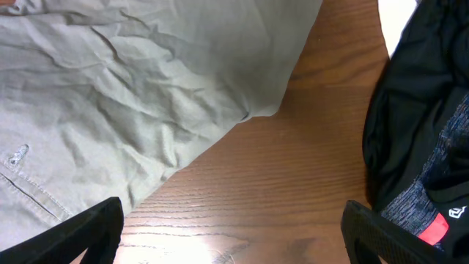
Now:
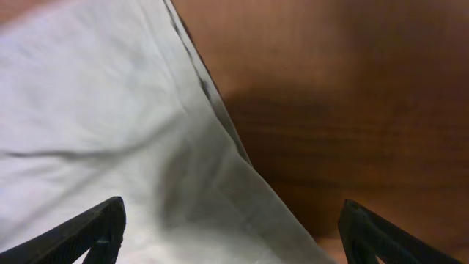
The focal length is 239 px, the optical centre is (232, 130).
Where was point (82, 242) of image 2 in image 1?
on the gripper
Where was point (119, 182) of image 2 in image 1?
[89, 71]
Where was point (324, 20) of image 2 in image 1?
out of view
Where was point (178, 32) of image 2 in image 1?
out of view
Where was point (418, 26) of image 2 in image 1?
out of view
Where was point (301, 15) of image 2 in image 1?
out of view
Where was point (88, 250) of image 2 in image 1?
on the gripper
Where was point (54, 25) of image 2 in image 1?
out of view
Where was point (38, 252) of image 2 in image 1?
on the gripper
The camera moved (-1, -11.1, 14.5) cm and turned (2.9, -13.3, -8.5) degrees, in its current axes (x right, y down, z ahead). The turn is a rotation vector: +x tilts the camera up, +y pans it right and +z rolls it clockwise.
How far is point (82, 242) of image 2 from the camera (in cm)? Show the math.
In image 1: it moves with the camera, so can't triangulate
Depth by eye ≈ 7.5 cm
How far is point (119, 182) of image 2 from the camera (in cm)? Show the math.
In image 1: (89, 71)
Lens distortion: small
Corrected for the turn = (89, 71) rotated by (-2.9, 13.3, 8.5) degrees = (165, 74)
Parallax in y = 74 - 182 = -108 px
Pixels from centre = 74 - 130 = -56 px
Depth = (focal length × move down - pixels from centre × move ahead) / parallax = (239 × (-11.1) - (-56) × 14.5) / (-108) = (-2652.9 - (-812)) / (-108) = -1840.9 / (-108) = 17.0 cm
